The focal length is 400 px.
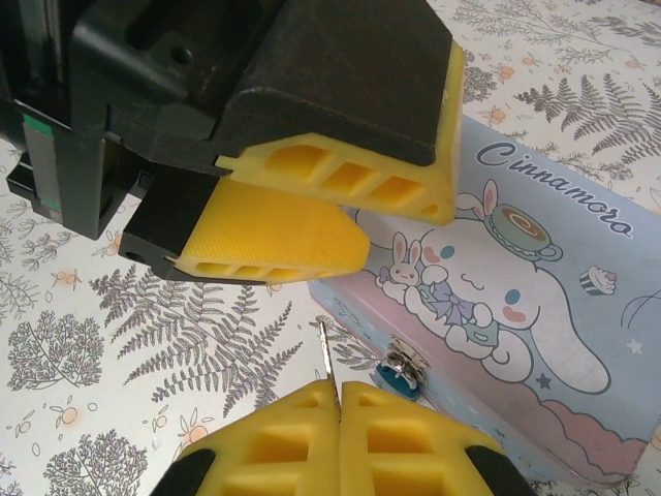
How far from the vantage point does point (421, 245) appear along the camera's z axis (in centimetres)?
19.4

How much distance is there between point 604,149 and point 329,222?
0.924ft

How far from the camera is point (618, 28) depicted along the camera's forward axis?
385 millimetres

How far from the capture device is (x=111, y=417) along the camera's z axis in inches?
9.27

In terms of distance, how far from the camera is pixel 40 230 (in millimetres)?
310

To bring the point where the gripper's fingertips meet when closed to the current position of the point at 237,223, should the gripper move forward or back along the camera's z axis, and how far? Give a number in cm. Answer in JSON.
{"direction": "forward", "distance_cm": 3.0}

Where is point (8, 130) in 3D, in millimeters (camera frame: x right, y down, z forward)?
(-63, -23, 78)

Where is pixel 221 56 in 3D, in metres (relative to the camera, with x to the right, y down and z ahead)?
(-0.017, -0.029, 0.061)

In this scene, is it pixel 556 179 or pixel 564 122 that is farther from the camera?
pixel 564 122

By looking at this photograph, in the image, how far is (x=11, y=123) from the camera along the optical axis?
75 mm

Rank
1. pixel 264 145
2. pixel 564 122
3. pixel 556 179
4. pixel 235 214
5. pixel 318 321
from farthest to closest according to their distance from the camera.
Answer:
pixel 564 122, pixel 318 321, pixel 556 179, pixel 235 214, pixel 264 145

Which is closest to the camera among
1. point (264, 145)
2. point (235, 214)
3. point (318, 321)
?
point (264, 145)

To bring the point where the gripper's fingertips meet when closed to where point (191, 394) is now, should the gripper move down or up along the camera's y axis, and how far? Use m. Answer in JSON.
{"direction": "down", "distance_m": 0.052}

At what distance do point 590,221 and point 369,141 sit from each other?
17.2 centimetres

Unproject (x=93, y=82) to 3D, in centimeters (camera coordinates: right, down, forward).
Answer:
(-3.3, -2.3, 5.4)

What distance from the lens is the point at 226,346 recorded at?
0.828 ft

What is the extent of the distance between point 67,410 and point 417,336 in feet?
0.71

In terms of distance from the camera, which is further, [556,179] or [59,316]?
[59,316]

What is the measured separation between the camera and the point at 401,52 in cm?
7.5

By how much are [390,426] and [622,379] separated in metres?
0.14

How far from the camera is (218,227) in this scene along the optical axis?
0.12 meters

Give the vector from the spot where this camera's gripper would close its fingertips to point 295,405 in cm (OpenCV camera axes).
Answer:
(-0.9, -0.5, -1.5)

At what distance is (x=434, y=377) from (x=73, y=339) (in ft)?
0.76

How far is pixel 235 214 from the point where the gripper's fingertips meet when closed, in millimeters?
64

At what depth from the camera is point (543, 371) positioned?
0.16m

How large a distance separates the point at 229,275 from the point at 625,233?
0.597 ft
